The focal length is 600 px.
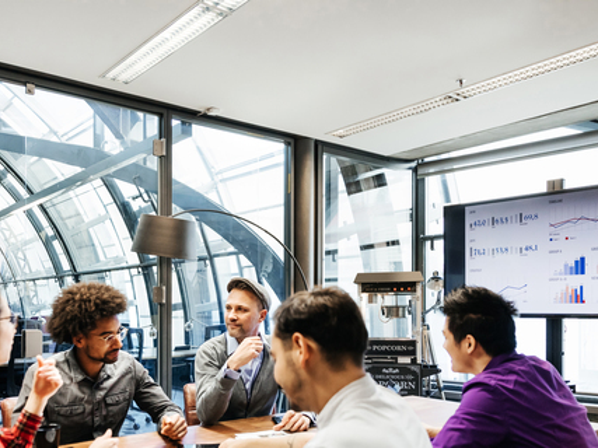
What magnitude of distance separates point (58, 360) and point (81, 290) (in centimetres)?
32

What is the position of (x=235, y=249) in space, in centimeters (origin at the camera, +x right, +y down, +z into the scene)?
(-56, 23, 529)

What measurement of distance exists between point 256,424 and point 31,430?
3.81ft

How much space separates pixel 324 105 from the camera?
4648mm

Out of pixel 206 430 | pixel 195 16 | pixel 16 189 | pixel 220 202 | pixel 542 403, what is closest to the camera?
pixel 542 403

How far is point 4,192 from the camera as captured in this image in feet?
13.0

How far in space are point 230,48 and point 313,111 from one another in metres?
1.35

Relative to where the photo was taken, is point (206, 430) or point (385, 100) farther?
point (385, 100)

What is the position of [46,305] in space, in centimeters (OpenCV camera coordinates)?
(-175, 57, 404)

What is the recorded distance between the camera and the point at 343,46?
3566mm

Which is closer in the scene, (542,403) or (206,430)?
(542,403)

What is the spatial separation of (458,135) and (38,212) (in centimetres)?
367

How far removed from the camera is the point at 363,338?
4.97ft

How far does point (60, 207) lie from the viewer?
4273 mm

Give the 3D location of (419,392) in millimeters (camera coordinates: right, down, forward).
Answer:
(849, 1197, 4325)

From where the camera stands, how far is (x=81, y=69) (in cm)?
389

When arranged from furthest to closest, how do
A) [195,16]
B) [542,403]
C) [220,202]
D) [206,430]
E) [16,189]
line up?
1. [220,202]
2. [16,189]
3. [195,16]
4. [206,430]
5. [542,403]

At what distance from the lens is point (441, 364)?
21.3ft

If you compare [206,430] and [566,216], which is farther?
[566,216]

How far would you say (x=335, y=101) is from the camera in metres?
4.54

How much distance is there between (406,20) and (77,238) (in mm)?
2752

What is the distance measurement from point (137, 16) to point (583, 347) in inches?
187

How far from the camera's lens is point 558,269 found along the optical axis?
521 cm
